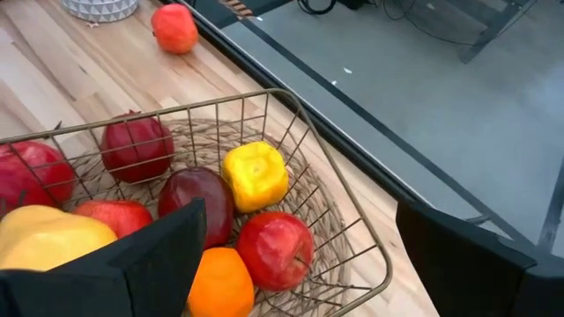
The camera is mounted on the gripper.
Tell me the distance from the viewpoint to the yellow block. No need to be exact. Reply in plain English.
Seen from the camera, the yellow block lies at a depth of 12 inches.

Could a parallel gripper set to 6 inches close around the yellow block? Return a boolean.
true

